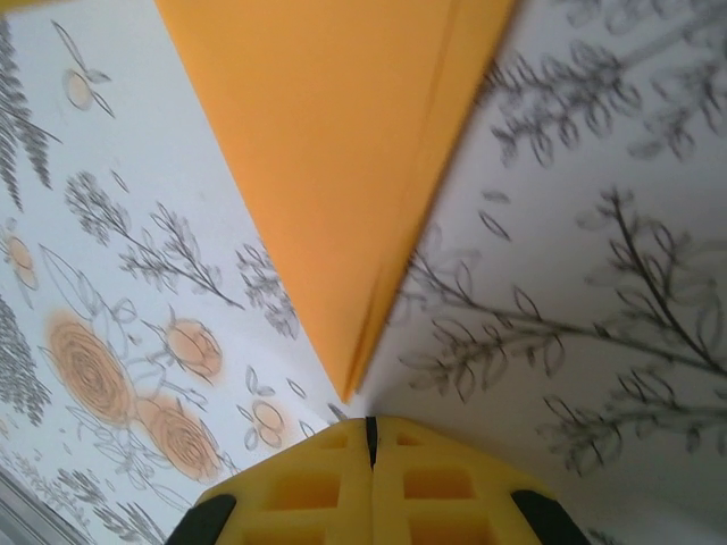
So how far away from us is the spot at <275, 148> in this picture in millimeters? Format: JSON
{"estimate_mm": 79}
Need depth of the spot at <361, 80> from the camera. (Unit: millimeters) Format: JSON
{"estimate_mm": 67}
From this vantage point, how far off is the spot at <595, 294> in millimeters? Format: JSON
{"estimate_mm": 64}
